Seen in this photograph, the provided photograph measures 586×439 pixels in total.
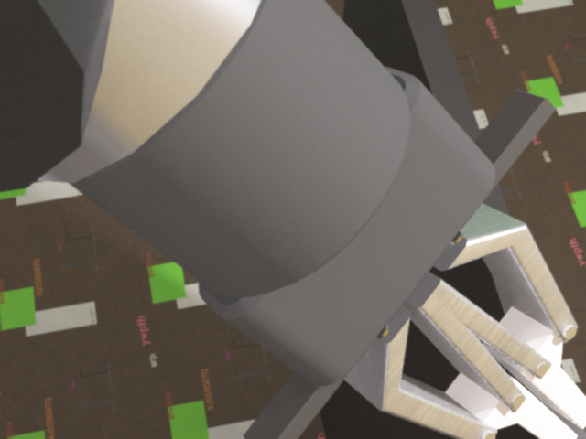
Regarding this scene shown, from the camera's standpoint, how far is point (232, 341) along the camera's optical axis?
1.642 metres

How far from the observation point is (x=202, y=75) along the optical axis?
0.189 metres

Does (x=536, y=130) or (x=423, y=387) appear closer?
(x=536, y=130)

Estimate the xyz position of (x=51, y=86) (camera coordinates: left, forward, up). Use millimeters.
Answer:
(40, 158, 22)

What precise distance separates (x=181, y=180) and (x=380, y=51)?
491 millimetres

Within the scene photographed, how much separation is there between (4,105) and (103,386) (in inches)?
58.73

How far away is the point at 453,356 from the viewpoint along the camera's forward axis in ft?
0.993

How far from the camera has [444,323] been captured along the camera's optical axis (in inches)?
11.04

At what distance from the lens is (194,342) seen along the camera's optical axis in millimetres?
1640

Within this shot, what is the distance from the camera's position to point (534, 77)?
75.31 inches

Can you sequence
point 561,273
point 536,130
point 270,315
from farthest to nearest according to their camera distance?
point 561,273, point 536,130, point 270,315

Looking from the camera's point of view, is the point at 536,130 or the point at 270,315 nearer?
the point at 270,315

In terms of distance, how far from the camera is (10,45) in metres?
0.150

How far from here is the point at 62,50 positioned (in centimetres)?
14.9

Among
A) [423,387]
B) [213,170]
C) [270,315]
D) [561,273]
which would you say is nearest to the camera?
[213,170]

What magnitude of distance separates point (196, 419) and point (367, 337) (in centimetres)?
135.7

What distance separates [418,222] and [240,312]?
0.055 metres

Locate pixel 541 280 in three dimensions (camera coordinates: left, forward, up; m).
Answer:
(-0.077, 0.296, -0.019)

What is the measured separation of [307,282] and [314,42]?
0.067m

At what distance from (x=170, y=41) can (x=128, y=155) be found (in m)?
0.029

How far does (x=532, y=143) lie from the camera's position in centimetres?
183.9

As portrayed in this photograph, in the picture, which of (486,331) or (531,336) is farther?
(531,336)

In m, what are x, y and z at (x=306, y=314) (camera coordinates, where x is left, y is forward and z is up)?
(-0.003, 0.252, -0.025)
